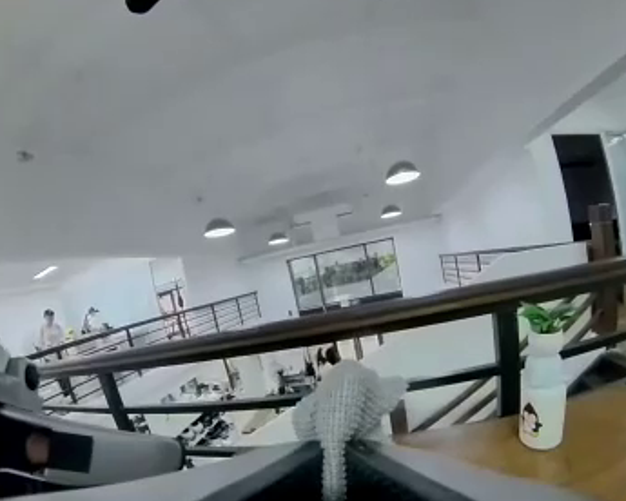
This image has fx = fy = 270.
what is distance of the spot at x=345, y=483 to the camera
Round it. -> 8 cm
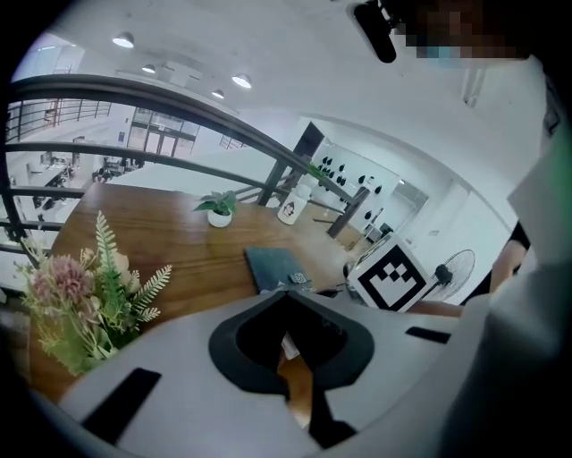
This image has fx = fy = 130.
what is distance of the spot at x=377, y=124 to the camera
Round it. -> 156 cm
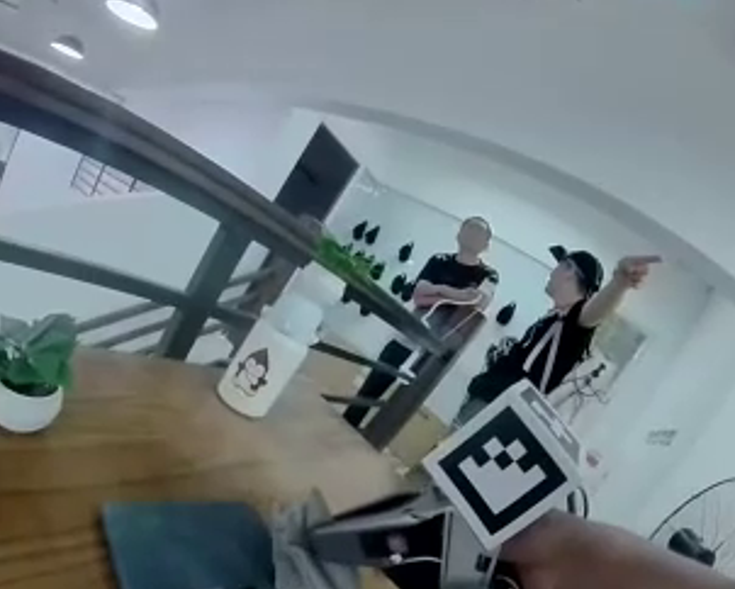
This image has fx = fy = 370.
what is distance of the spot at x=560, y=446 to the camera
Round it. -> 19 cm
